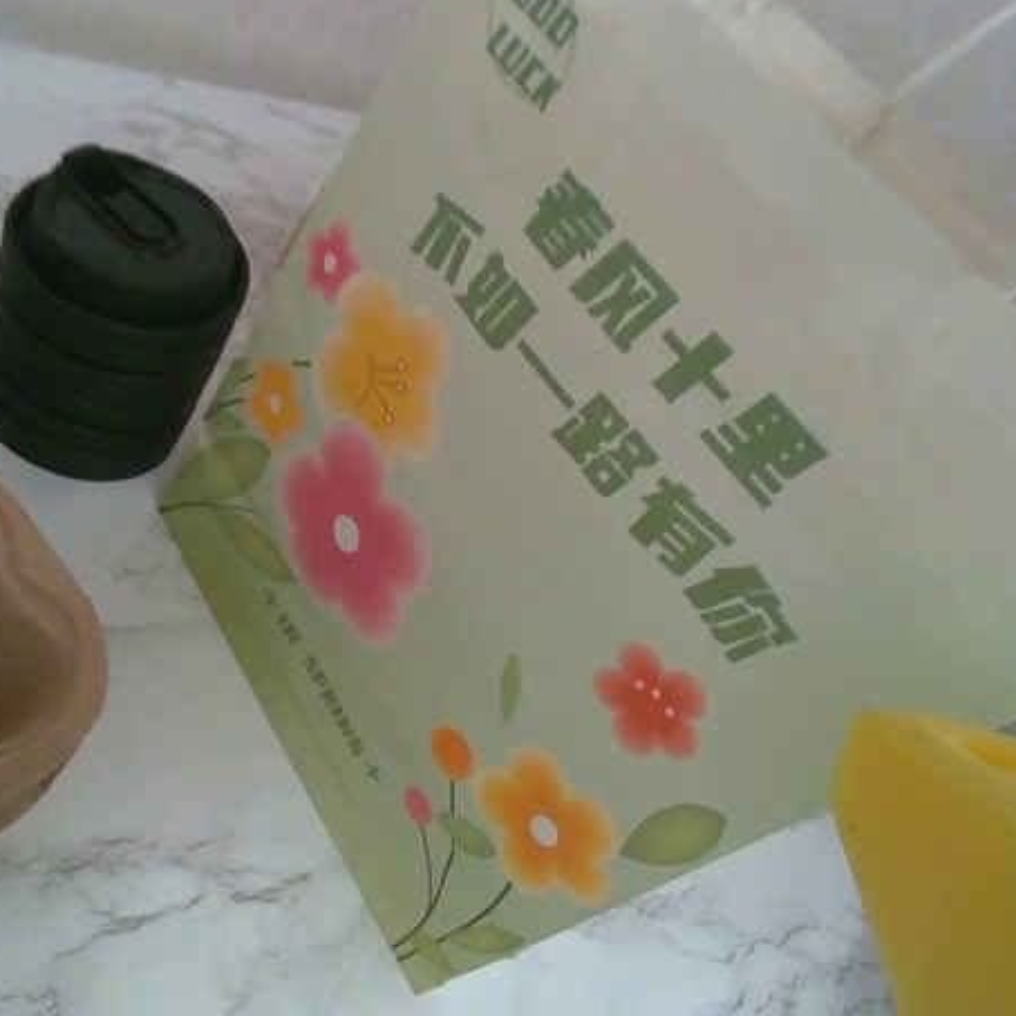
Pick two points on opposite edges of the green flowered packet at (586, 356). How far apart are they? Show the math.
Actual size ~ 20.7 cm
Opposite edges: (416, 32), (823, 804)
Size in the image = sqrt((823 - 416)**2 + (804 - 32)**2) = 873 px
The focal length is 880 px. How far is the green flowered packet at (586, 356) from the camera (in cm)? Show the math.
Depth = focal length * actual size / size in the image = 880 * 20.7 / 873 = 20.9 cm
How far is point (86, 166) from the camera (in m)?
0.32
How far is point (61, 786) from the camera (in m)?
0.28
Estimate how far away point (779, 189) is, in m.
0.17
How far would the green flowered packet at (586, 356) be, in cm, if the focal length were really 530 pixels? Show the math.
Depth = focal length * actual size / size in the image = 530 * 20.7 / 873 = 12.6 cm
